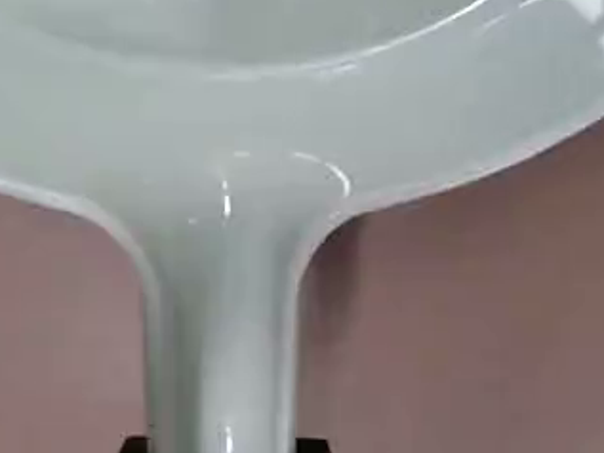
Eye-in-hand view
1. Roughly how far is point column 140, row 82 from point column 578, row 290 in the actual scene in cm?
15.8cm
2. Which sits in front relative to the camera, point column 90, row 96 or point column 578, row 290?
point column 90, row 96
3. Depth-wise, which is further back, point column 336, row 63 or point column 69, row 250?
point column 69, row 250
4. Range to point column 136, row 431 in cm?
25.8cm
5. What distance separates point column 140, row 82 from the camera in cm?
16.9cm
